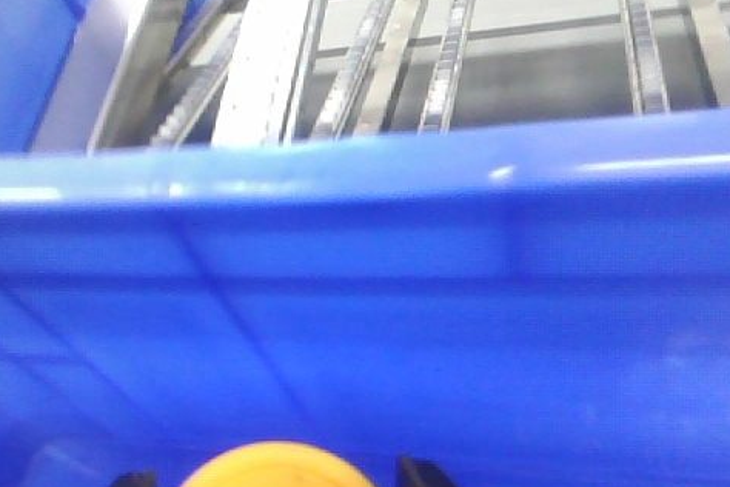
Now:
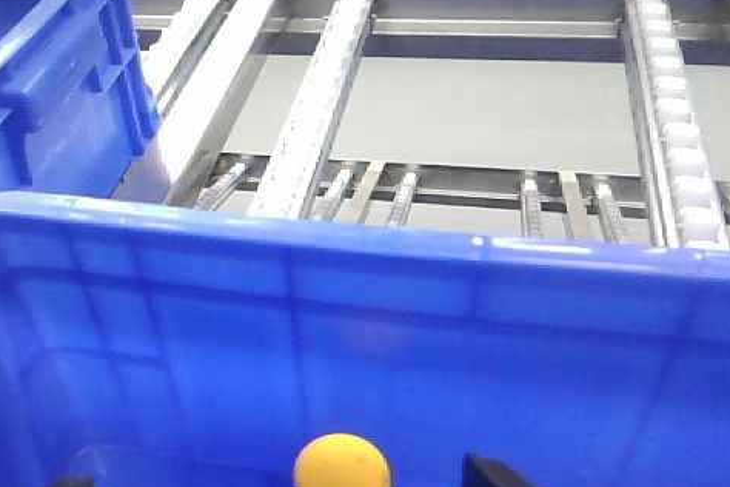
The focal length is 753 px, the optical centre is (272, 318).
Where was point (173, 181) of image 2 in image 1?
[125, 48]
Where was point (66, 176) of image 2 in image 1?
out of view
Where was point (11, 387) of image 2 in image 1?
out of view
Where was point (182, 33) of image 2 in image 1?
out of view
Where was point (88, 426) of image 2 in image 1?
[37, 425]
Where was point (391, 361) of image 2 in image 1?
[395, 339]
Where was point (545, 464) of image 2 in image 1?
[668, 439]
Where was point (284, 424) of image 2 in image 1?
[272, 411]
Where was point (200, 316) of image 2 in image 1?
[95, 309]
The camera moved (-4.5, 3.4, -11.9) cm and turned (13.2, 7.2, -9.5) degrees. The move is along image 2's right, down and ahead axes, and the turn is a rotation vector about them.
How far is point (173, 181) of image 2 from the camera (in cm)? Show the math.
In image 1: (125, 48)
Lens distortion: small
With the camera's turn undone = (125, 48) rotated by (-13.2, -7.2, 9.5) degrees = (67, 199)
Disparity in x = 67 - 173 = -106 px
Pixels from centre = 67 - 272 = -205 px
Depth = (focal length * move right - pixels from centre * move ahead) / disparity = (753 * (-4.5) - (-205) * (-11.9)) / (-106) = (-3388.5 - 2439.5) / (-106) = -5828 / (-106) = 55.0 cm
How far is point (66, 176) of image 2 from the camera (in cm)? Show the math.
In image 1: out of view, so can't triangulate
Estimated depth ≈ 48.8 cm
